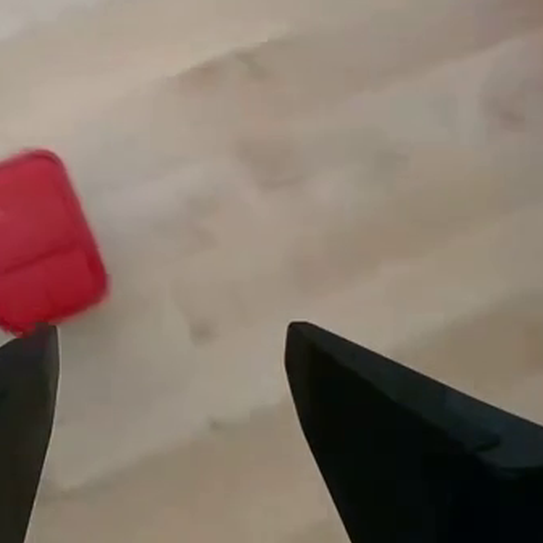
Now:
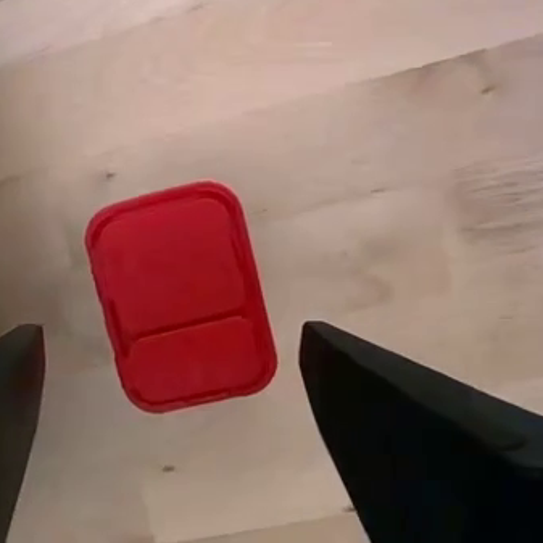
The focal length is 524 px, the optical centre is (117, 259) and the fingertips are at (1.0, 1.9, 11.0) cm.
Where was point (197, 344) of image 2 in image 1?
[45, 273]
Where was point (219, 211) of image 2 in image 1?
[50, 168]
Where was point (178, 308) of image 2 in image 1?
[27, 247]
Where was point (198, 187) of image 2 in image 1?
[33, 153]
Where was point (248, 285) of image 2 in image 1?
[77, 221]
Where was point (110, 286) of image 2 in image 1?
out of view
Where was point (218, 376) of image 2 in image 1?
[63, 297]
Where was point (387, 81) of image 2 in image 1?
[180, 78]
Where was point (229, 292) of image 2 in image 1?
[64, 229]
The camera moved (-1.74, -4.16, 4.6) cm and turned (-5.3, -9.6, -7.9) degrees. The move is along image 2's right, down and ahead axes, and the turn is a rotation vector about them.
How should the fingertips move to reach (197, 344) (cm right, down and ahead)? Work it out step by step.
Same point in image 1: (45, 273)
Lens distortion: small
Corrected for the turn = (45, 273) rotated by (5.3, 9.6, 7.9) degrees = (135, 221)
Shift in y = 221 - 344 = -123 px
Pixels from centre = 221 - 259 = -38 px
Depth = (focal length · move down - pixels from centre · move ahead) / shift = (524 · (-4.16) - (-38) · 4.6) / (-123) = (-2179.84 - (-174.8)) / (-123) = -2005.04 / (-123) = 16.3 cm
Right of the camera = (x - centre x) · depth / focal length = (197 - 117) · 16.3 / 524 = 2.5 cm
Down from the camera = (y - centre y) · depth / focal length = (344 - 259) · 16.3 / 524 = 2.6 cm
Offset = (right, down, depth) - fingertips = (2.5, 2.6, 16.3) - (1.0, 1.9, 11.0) = (1.5, 0.7, 5.3) cm
Is that point where the fingertips would close? no
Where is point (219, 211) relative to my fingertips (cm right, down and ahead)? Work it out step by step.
Same point in image 1: (50, 168)
Lens distortion: small
Corrected for the turn = (50, 168) rotated by (5.3, 9.6, 7.9) degrees = (154, 115)
Shift in y = 115 - 211 = -96 px
Pixels from centre = 115 - 259 = -144 px
Depth = (focal length · move down - pixels from centre · move ahead) / shift = (524 · (-4.16) - (-144) · 4.6) / (-96) = (-2179.84 - (-662.4)) / (-96) = -1517.44 / (-96) = 15.8 cm
Right of the camera = (x - centre x) · depth / focal length = (219 - 117) · 15.8 / 524 = 3.1 cm
Down from the camera = (y - centre y) · depth / focal length = (211 - 259) · 15.8 / 524 = -1.4 cm
Offset = (right, down, depth) - fingertips = (3.1, -1.4, 15.8) - (1.0, 1.9, 11.0) = (2.1, -3.3, 4.8) cm
Is that point where the fingertips would close? no
